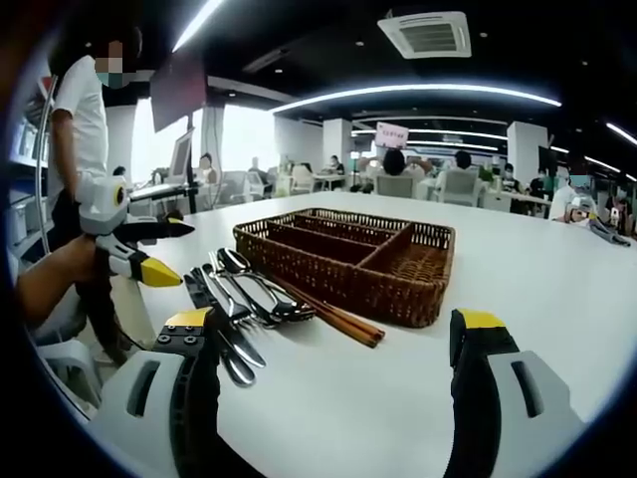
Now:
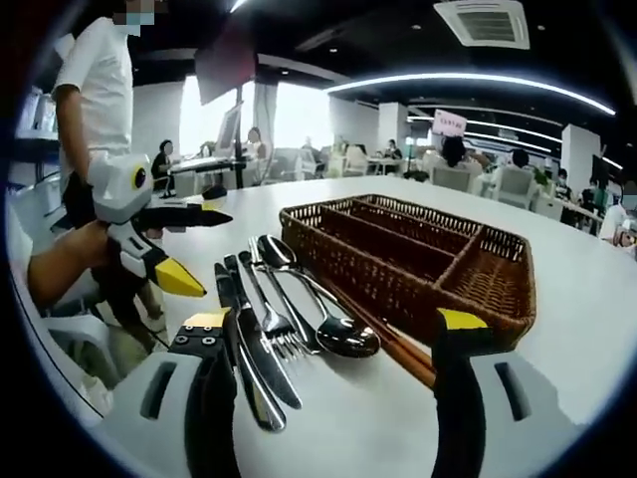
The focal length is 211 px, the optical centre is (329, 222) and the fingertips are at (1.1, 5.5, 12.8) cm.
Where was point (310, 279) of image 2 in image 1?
[263, 278]
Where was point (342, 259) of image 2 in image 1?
[287, 260]
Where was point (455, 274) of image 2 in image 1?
[378, 260]
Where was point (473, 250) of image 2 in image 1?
[400, 242]
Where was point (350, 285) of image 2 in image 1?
[294, 279]
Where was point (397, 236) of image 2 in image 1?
[330, 238]
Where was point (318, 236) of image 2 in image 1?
[266, 244]
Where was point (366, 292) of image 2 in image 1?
[307, 282]
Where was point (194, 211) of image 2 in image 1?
[164, 224]
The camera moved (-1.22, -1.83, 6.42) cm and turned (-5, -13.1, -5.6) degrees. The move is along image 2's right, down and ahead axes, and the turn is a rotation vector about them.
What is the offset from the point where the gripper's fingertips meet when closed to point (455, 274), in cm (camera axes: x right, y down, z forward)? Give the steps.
In image 1: (378, 260)
Lens distortion: too large to triangulate
Depth: about 19.6 cm
Right of the camera: about 13.7 cm
Down from the camera: about 5.7 cm
Offset = (right, down, depth) - fingertips = (13.7, 5.7, 19.6) - (1.1, 5.5, 12.8) = (12.6, 0.2, 6.8) cm
Between the fingers? no
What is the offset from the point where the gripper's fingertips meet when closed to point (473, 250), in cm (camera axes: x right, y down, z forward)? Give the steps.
In image 1: (400, 242)
Lens distortion: too large to triangulate
Depth: about 25.7 cm
Right of the camera: about 21.1 cm
Down from the camera: about 4.2 cm
Offset = (right, down, depth) - fingertips = (21.1, 4.2, 25.7) - (1.1, 5.5, 12.8) = (20.0, -1.3, 12.9) cm
Between the fingers? no
